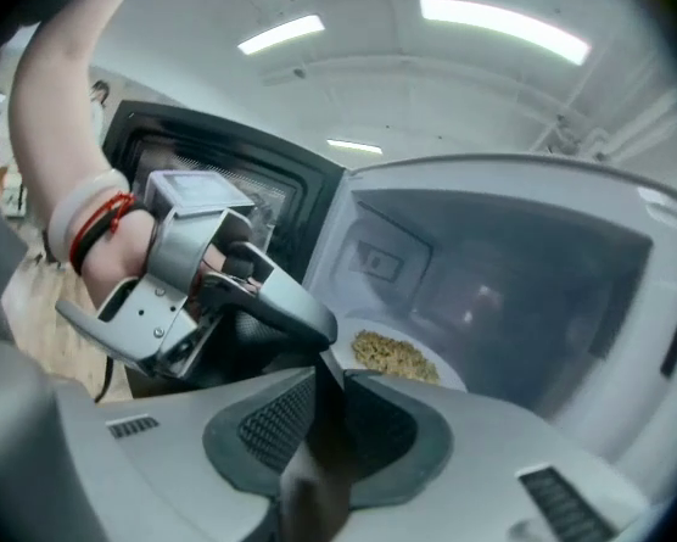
Operator: Distance of the spot at column 322, row 206 from the lens?
Robot: roughly 9.5 in
Operator: What distance separates the spot at column 174, row 281 from the spot at column 211, row 154?
Robot: roughly 7.5 in
Operator: So how far away from us is the spot at column 211, row 154 in this picture?
Robot: roughly 6.9 in
Operator: camera to the spot at column 470, row 158 distance pls
Robot: roughly 4.3 in
Operator: quick q: the spot at column 418, row 302 under 10 in from the cam?
Robot: no
Operator: Please report the distance between the lens and the spot at column 317, row 139.
Robot: roughly 168.9 in
Operator: Measure the spot at column 470, row 158 to the spot at column 322, row 206, straight line.
Robot: roughly 7.0 in
